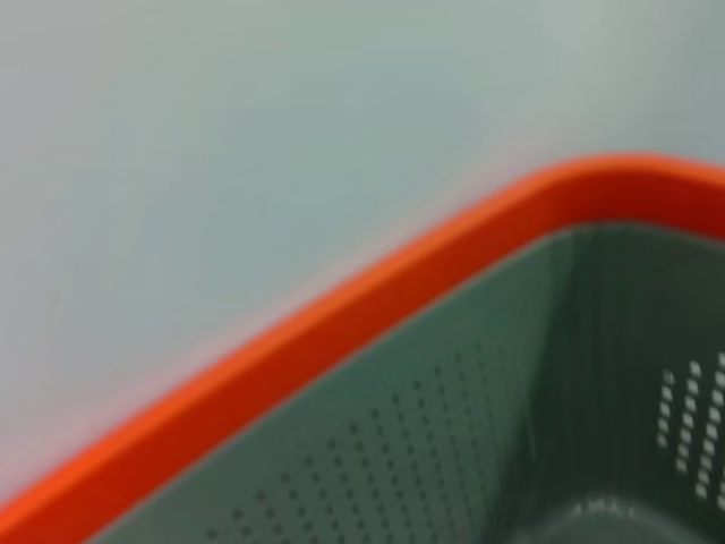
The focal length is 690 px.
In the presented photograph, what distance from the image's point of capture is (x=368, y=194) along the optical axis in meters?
0.23

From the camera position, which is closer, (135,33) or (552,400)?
(135,33)

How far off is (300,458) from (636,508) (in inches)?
7.90

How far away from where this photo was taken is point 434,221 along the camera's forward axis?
0.25 m

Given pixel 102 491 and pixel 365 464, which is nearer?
pixel 102 491

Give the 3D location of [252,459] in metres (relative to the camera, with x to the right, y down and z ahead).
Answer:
(-0.035, 0.063, 0.238)

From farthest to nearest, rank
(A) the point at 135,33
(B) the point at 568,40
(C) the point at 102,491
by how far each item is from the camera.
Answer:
(B) the point at 568,40 > (C) the point at 102,491 > (A) the point at 135,33

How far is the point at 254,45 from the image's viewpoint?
7.29 inches

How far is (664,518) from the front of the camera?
1.136 feet

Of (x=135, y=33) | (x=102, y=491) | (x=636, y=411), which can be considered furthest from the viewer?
(x=636, y=411)

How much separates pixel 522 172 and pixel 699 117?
4.40 inches

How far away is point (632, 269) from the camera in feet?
0.87

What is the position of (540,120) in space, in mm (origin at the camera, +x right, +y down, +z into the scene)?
(69, -58, 259)

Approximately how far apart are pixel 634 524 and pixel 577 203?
189 millimetres

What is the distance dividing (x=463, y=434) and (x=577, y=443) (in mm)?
76

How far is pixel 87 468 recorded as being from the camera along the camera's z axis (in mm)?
203

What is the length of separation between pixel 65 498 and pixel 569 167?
199 mm

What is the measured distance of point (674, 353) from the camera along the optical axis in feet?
0.91

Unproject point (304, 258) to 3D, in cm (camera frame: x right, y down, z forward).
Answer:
(-1.7, -0.6, 22.4)

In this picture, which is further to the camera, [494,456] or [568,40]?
[494,456]

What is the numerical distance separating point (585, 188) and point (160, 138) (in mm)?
151

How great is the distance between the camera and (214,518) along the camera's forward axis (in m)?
0.24

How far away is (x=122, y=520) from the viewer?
217mm
